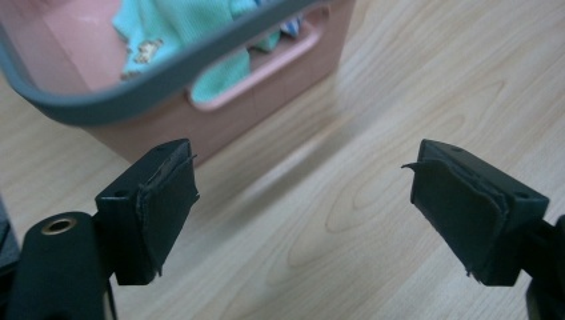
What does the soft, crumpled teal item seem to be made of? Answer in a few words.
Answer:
Soft woven fabric
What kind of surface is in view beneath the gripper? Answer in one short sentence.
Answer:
It is a pale surface with a wood-grain pattern.
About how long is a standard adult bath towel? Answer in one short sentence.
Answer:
A standard bath towel is about 140 centimetres long.
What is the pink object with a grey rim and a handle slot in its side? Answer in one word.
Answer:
Bin
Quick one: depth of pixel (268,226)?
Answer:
17.3 cm
